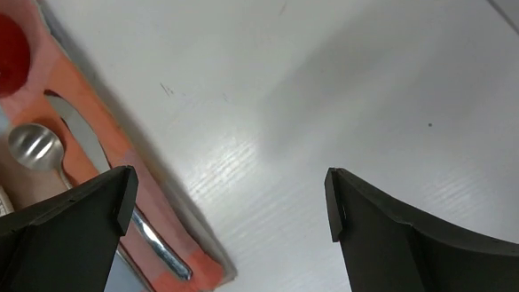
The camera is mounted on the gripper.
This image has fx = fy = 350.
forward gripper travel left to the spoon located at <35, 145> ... 11.5 cm.
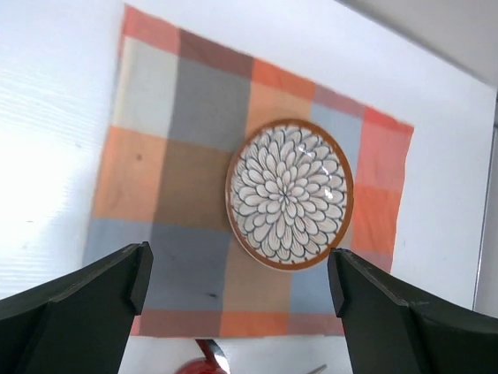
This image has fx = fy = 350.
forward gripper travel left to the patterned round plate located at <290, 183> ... 26.9 cm.
